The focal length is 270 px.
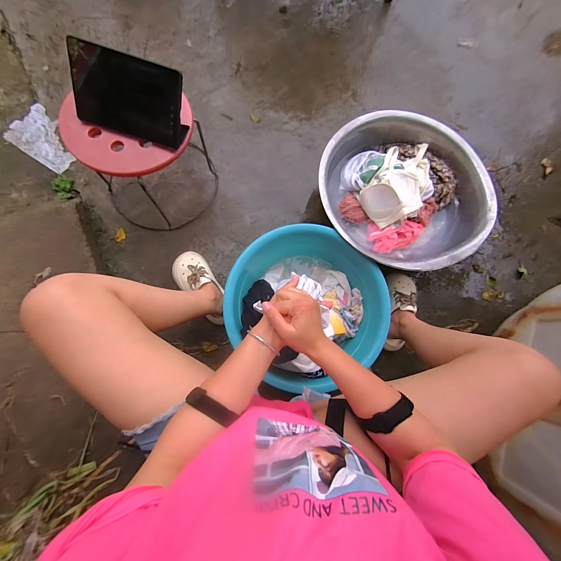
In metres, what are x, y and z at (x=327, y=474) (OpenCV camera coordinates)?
(0.048, 0.197, 0.269)

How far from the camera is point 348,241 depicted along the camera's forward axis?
0.742 metres

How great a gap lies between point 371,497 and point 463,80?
1.380 meters

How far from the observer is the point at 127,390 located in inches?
15.89

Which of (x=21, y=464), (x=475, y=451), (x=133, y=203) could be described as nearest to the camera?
(x=475, y=451)

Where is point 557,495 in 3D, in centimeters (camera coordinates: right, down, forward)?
(52.3, 40.6, 50.0)

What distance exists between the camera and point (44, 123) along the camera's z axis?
90.4cm

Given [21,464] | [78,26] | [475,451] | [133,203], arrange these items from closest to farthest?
[475,451], [21,464], [133,203], [78,26]

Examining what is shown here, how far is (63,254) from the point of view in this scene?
75.6cm

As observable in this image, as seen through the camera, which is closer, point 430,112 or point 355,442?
point 355,442

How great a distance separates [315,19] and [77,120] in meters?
0.988

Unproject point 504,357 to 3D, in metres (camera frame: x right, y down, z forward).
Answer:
(0.338, 0.116, 0.400)

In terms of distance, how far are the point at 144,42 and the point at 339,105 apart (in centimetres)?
75.9

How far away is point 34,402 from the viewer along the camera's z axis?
0.676m

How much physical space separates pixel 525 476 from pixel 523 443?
0.202ft

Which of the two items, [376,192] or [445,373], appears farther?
[376,192]

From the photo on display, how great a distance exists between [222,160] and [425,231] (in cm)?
74.2

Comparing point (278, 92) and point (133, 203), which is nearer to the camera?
point (133, 203)

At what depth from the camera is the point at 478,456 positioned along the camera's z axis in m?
0.393

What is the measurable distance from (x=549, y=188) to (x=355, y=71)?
824mm

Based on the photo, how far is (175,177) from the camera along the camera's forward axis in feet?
3.010

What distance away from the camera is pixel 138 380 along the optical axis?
412 mm

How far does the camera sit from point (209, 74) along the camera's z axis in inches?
39.88
